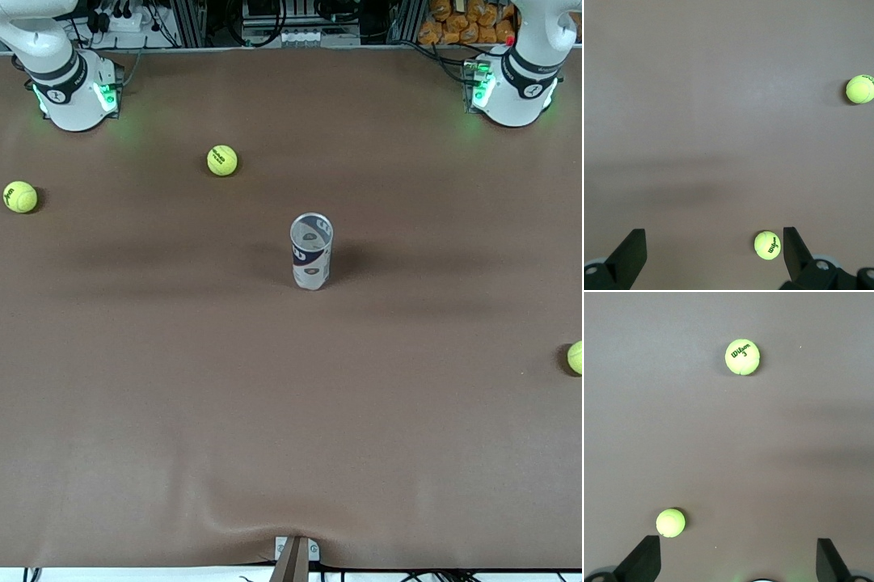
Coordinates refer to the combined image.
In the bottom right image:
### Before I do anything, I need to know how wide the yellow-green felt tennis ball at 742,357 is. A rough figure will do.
69 mm.

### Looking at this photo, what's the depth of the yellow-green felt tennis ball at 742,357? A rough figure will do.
510 mm.

